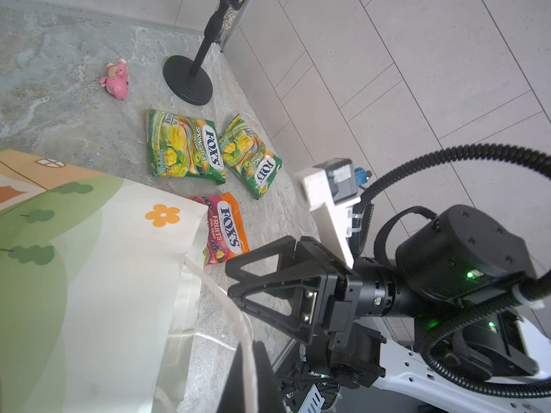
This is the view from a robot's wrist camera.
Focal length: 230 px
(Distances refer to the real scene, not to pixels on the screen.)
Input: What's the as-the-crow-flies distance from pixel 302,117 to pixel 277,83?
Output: approximately 120 millimetres
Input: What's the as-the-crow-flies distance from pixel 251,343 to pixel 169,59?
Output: approximately 602 millimetres
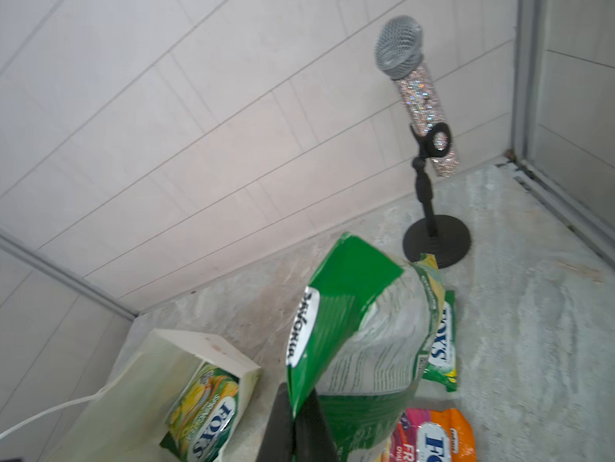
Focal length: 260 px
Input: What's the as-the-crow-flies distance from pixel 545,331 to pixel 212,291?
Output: approximately 707 millimetres
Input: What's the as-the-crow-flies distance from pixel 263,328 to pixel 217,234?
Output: approximately 278 millimetres
